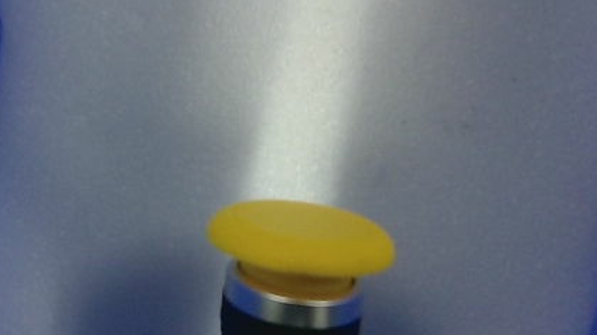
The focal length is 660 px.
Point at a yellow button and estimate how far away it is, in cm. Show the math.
Pixel: (275, 235)
Edges: (208, 229), (394, 248)
Span in the image = √((394 − 208)² + (248 − 229)²) = 187 px
Actual span ≈ 4.3 cm
Depth = focal length × actual span / span in the image = 660 × 4.3 / 187 = 15.2 cm
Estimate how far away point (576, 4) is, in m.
0.168
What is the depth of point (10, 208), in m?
0.180
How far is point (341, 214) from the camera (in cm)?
15.9
